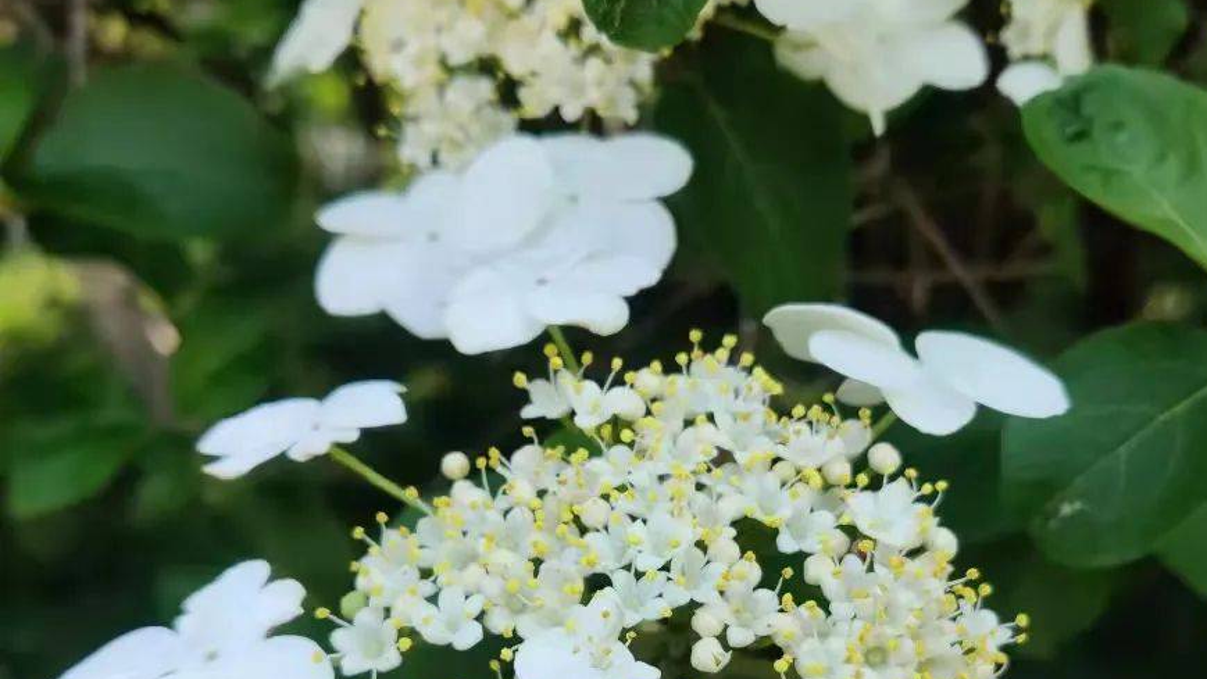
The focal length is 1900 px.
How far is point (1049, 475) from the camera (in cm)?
16.2
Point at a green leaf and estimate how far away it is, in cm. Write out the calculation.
Pixel: (760, 172)
Endpoints: (721, 36), (802, 296)
Span in pixels = sqrt((802 - 721)^2 + (296 - 36)^2) = 272 px
True span ≈ 2.8 cm
Distance = focal length * true span / span in pixels = 1900 * 2.8 / 272 = 19.6 cm
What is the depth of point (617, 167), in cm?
18.6
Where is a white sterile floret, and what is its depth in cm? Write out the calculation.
Pixel: (511, 240)
Endpoints: (315, 283), (689, 177)
Span in pixels = sqrt((689 - 315)^2 + (283 - 177)^2) = 389 px
True span ≈ 3.7 cm
Distance = focal length * true span / span in pixels = 1900 * 3.7 / 389 = 18.1 cm
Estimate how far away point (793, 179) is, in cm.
19.5
